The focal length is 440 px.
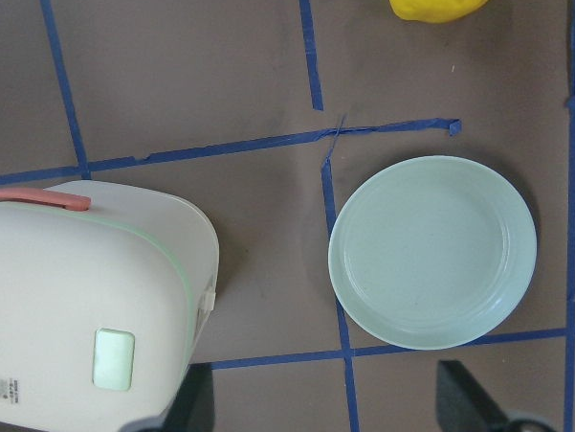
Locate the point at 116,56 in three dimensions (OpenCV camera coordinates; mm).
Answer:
(-164, -153, 425)

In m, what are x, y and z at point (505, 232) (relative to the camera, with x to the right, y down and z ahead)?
(0.215, 0.016, 0.433)

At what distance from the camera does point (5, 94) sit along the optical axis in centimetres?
44.0

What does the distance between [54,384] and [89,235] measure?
4.20 inches

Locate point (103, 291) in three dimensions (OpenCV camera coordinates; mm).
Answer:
(-118, 49, 286)

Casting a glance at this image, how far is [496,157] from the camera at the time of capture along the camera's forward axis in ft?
1.400

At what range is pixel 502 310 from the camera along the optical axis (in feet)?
1.459

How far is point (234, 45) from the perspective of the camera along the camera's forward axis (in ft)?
1.366

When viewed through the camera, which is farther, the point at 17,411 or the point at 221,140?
the point at 221,140

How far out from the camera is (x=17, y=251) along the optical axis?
0.932 ft

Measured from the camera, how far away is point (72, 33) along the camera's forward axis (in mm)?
422

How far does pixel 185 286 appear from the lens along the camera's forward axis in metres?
0.315

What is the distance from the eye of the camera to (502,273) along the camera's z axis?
17.46 inches

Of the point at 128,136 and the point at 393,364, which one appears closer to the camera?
the point at 128,136

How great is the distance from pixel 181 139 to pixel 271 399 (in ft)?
1.010

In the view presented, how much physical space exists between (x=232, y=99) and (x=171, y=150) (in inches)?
3.19

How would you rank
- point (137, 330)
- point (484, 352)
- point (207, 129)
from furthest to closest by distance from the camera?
point (484, 352) > point (207, 129) > point (137, 330)

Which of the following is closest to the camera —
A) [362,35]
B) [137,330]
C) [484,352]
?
[137,330]

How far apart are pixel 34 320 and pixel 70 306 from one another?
2.7cm

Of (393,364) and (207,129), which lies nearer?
(207,129)

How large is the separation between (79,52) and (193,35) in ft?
0.368

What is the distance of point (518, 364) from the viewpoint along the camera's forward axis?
0.479 metres

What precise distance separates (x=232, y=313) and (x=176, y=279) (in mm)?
189
